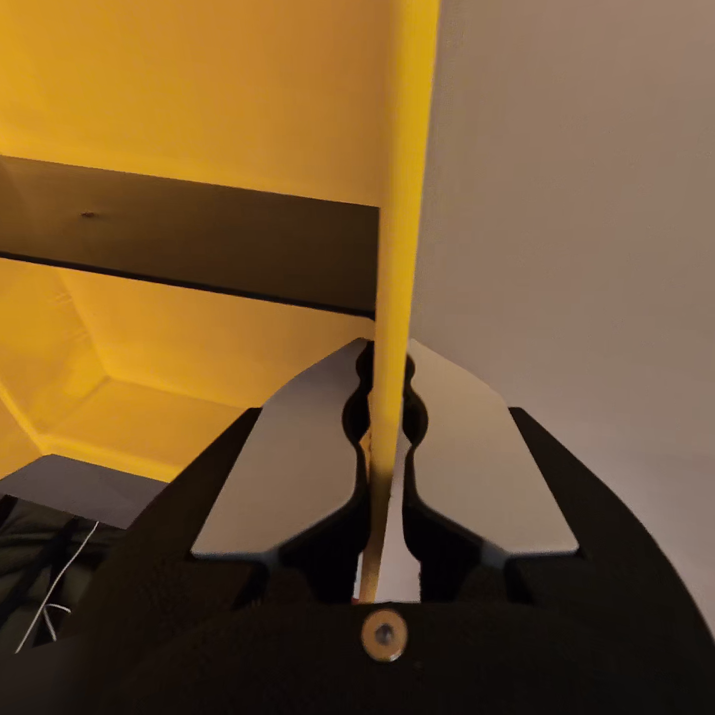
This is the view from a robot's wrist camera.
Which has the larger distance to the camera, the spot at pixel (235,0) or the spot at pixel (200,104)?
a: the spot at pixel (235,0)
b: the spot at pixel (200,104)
b
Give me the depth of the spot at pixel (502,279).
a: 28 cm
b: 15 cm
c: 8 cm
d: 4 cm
b
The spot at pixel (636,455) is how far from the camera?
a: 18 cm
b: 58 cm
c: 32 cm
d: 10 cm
a
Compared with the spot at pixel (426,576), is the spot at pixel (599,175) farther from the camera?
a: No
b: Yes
a
